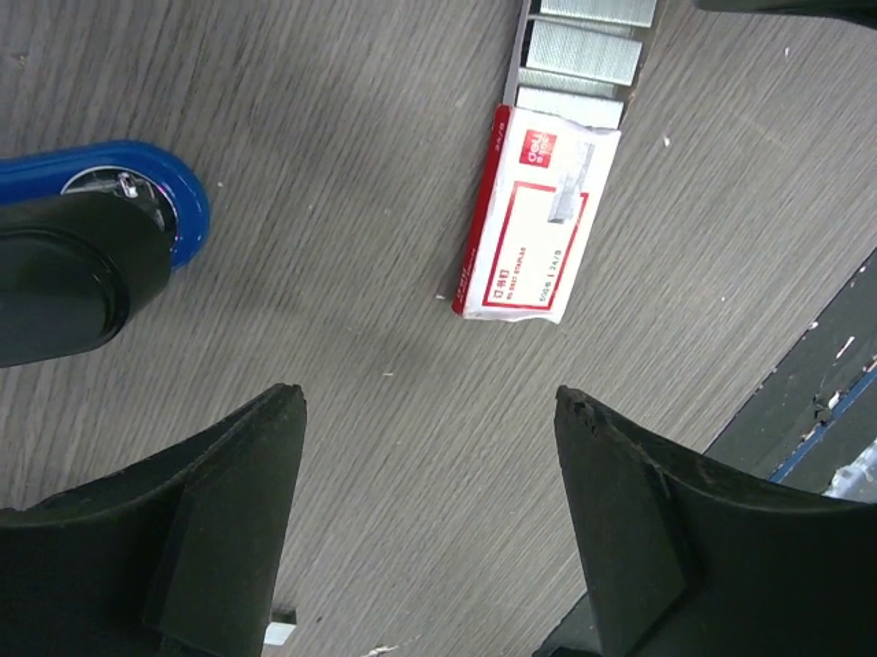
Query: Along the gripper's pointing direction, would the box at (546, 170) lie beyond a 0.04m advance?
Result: yes
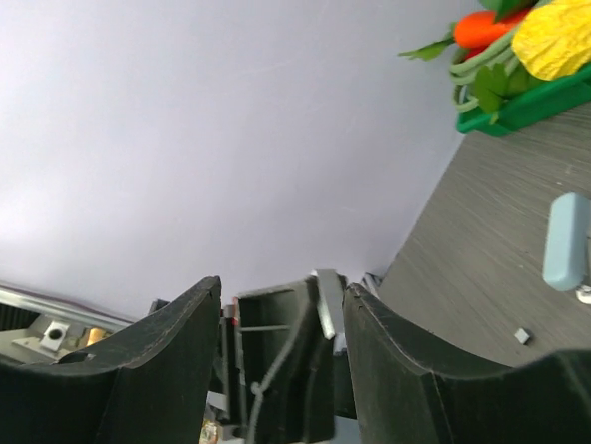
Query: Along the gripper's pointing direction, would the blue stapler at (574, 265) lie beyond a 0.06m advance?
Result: yes
